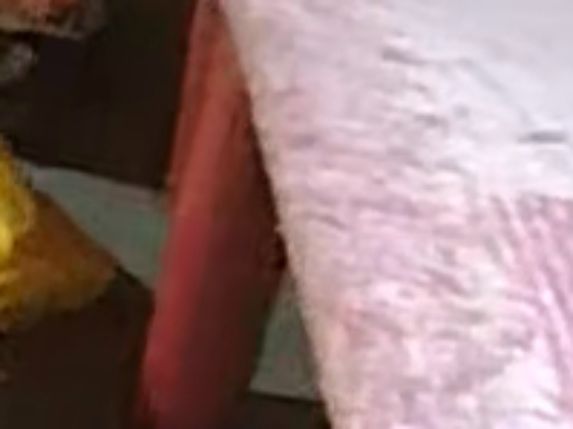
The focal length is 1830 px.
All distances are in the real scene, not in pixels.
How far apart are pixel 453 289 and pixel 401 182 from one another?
3.1 cm

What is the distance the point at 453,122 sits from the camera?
41.0cm

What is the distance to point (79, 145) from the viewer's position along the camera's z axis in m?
1.07

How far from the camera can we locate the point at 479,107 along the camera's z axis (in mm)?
415

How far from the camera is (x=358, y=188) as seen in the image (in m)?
0.40

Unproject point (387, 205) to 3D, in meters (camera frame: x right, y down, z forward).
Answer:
(0.021, -0.002, 0.394)

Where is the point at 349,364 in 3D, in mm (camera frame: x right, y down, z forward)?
(12, 30, 368)

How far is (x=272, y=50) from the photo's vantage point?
1.380ft

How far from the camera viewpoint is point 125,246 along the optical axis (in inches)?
43.81

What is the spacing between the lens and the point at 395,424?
13.92 inches

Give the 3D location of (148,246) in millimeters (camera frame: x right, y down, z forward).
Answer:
(-84, 19, 1114)

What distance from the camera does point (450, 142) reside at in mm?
405

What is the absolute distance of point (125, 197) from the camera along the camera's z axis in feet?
3.56
